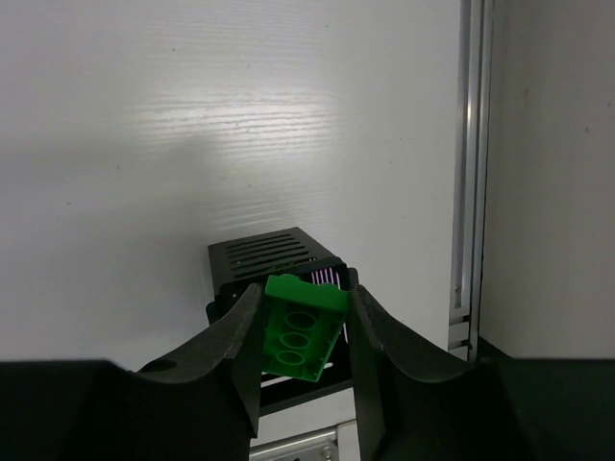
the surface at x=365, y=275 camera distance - 34.0 centimeters
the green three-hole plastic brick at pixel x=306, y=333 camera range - 15.1 centimeters
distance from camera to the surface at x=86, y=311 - 27.8 centimeters
